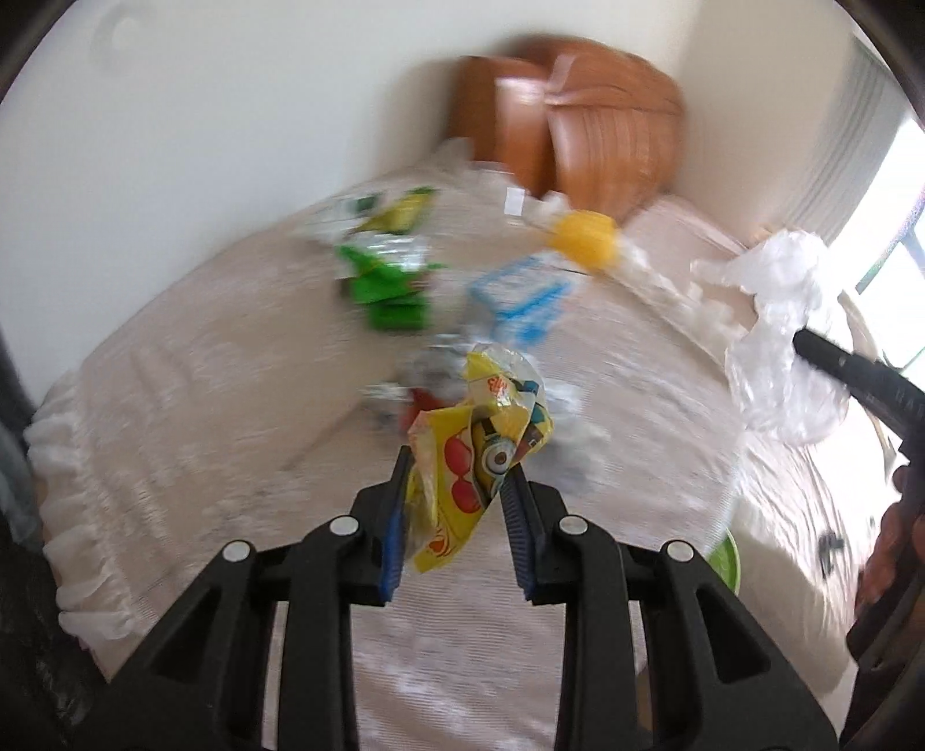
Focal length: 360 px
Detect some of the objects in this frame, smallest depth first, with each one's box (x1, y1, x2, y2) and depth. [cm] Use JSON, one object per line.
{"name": "blue and white package", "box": [467, 254, 575, 350], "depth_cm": 24.9}
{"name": "brown leather chair", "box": [449, 37, 684, 222], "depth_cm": 56.7}

